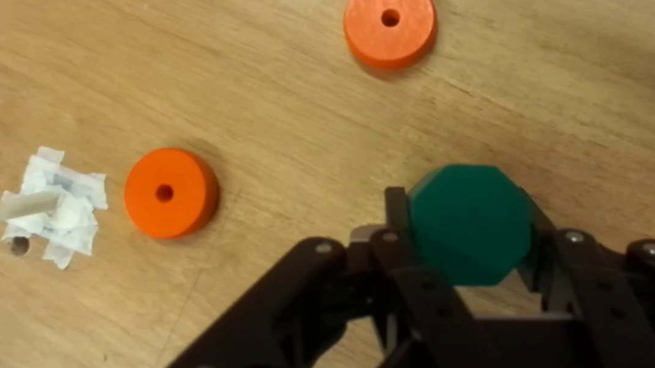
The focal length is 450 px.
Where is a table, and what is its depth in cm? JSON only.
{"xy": [274, 78], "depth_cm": 18.8}
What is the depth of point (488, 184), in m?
0.144
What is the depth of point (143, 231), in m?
0.177
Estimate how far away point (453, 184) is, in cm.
14.4
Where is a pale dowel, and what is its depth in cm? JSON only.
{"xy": [19, 207], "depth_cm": 17.4}
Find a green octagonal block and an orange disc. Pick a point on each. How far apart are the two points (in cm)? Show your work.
Green octagonal block: pixel (470, 229), depth ≈ 14.0 cm
Orange disc: pixel (183, 197), depth ≈ 17.6 cm
Difference in the image plane ≈ 10.6 cm
Depth difference = 17.6 − 14.0 = 3.6 cm
Total distance = √(difference in the image plane² + depth difference²) = √(10.6² + 3.6²) = 11.2 cm
